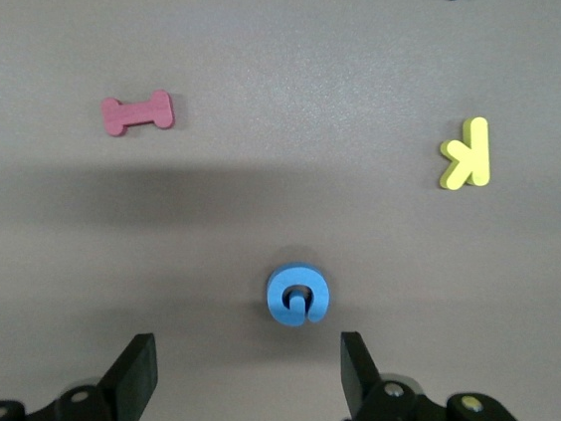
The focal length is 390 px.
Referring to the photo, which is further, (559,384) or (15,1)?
(559,384)

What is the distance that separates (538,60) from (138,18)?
19.1cm

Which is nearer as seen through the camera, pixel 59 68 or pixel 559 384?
pixel 59 68

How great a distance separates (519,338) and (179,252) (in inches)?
7.41

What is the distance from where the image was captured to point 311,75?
0.182m

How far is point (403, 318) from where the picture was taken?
0.673 feet

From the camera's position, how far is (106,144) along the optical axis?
18.1 centimetres

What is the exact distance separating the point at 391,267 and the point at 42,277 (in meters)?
0.177

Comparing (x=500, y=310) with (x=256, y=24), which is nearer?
(x=256, y=24)

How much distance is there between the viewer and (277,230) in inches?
7.61

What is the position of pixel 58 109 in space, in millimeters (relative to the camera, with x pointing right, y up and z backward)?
(-105, 47, -177)

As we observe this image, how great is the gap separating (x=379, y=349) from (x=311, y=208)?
86mm

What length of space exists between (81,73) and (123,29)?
28 mm

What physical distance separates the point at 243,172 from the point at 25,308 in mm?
131

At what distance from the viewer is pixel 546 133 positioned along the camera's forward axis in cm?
19.3

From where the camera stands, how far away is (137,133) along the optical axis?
182mm

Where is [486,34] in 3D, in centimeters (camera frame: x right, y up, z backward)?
(9.9, 8.4, -18.3)

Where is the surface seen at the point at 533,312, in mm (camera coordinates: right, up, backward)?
(136, -55, -209)

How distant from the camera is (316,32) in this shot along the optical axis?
17.8 cm

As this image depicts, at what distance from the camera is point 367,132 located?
0.188 metres

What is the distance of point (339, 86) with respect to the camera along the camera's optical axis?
18.3 centimetres
